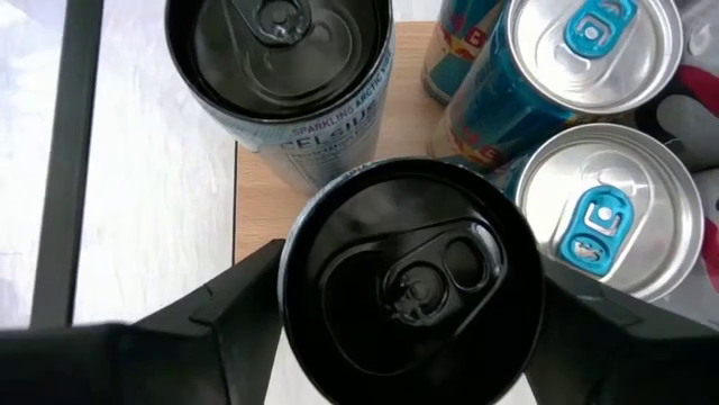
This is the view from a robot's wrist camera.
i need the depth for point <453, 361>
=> 78 millimetres.
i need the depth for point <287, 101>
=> 83 millimetres.
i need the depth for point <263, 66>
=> 84 millimetres.
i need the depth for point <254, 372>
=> 73 millimetres.
